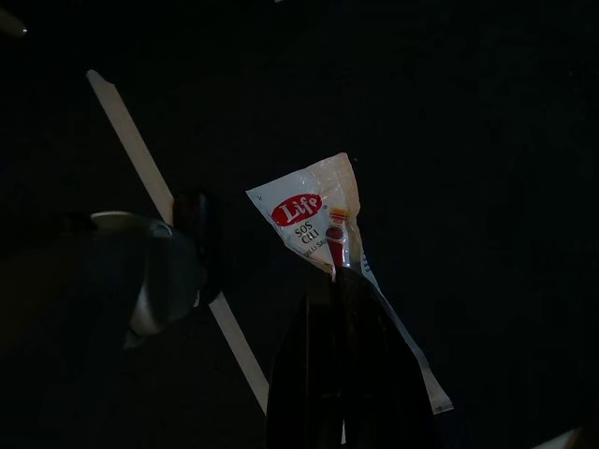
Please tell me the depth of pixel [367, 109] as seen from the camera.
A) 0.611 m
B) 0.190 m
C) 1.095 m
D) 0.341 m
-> A
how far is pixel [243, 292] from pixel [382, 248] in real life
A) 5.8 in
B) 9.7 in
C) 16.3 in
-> B
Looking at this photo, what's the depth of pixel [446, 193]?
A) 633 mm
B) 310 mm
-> A
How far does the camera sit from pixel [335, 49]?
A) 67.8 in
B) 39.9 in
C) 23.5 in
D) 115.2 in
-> C
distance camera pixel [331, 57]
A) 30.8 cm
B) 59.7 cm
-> B
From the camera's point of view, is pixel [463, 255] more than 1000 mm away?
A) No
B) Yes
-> A
